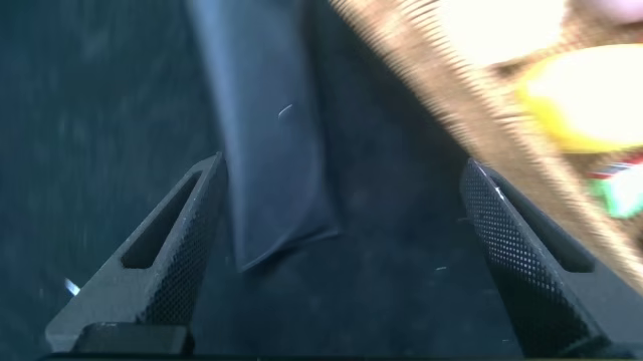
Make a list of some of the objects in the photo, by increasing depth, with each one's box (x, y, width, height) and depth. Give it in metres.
yellow plastic object: [517, 44, 126, 109], 0.169 m
white object: [439, 0, 128, 66], 0.172 m
brown woven basket: [331, 0, 312, 294], 0.179 m
green and white object: [591, 156, 52, 63], 0.207 m

